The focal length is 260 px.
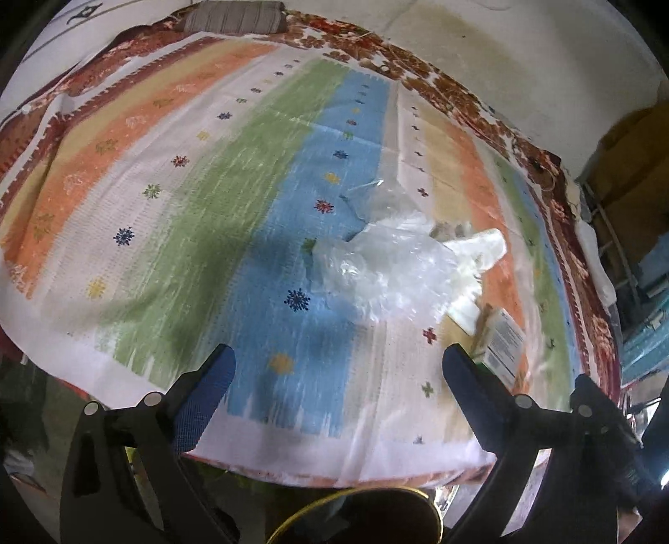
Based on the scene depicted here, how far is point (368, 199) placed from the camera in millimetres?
322

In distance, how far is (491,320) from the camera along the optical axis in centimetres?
30.3

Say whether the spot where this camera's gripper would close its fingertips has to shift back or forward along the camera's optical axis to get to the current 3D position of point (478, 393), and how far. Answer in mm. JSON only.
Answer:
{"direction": "back", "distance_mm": 54}

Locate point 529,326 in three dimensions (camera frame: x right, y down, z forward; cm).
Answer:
(33.8, 8.8, 35.8)

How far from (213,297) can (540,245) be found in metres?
0.706

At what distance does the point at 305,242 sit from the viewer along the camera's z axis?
0.257m

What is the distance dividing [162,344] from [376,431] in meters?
0.197

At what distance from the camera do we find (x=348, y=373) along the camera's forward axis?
0.700 feet

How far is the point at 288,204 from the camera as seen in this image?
10.71 inches

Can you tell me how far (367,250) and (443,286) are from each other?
75 mm

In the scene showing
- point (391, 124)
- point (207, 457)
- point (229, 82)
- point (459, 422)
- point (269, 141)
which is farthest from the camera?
point (391, 124)

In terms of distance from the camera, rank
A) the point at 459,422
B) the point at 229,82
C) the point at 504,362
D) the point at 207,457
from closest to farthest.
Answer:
the point at 207,457, the point at 459,422, the point at 504,362, the point at 229,82

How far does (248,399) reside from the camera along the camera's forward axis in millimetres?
176

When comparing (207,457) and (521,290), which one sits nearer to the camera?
(207,457)

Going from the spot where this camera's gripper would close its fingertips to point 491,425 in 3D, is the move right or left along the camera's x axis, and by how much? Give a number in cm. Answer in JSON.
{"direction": "right", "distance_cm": 5.1}

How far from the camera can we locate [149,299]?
17.5cm

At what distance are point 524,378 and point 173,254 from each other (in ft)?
1.585

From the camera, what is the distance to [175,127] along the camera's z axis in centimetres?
26.2

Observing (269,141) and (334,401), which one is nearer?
(334,401)

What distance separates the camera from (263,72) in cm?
40.3

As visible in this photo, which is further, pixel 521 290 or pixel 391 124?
pixel 391 124

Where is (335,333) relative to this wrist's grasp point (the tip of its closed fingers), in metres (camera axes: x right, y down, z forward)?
(-0.002, 0.016, 0.096)

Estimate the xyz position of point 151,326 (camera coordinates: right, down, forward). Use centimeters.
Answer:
(-15.4, 4.0, 16.8)

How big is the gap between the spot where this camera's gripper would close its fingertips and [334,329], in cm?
9.8

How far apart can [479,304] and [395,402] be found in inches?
7.80

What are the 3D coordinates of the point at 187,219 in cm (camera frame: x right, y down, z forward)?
(-15.0, -5.7, 21.9)

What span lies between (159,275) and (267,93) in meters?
0.376
